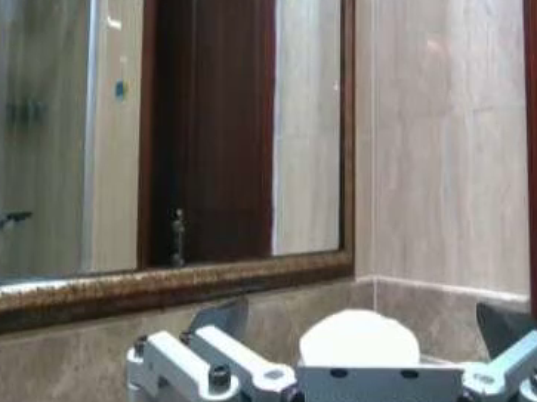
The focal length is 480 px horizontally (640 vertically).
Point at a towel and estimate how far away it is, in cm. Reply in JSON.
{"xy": [358, 340], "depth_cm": 84.3}
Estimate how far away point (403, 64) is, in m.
1.141
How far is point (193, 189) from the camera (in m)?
1.739
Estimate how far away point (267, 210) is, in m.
1.414
